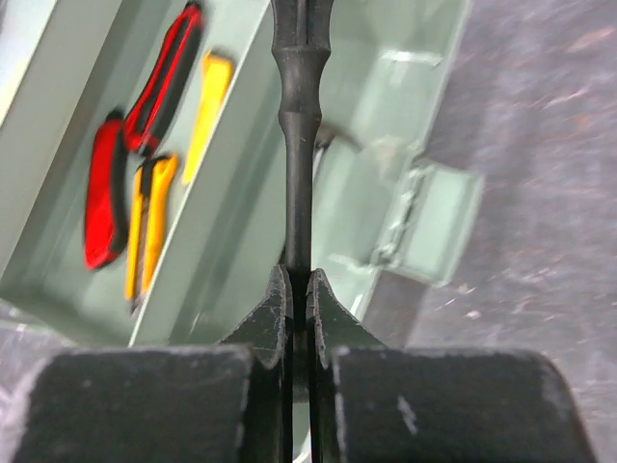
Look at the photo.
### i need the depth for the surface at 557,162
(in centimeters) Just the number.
36.0

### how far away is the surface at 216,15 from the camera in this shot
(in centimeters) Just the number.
35.3

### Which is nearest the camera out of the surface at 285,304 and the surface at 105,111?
surface at 285,304

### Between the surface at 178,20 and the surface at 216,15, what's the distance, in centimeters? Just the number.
3.5

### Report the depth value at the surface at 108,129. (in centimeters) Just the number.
35.5

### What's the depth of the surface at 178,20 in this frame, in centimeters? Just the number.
35.0

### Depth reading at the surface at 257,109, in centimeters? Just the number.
32.0

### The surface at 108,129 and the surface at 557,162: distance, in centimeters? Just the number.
43.0

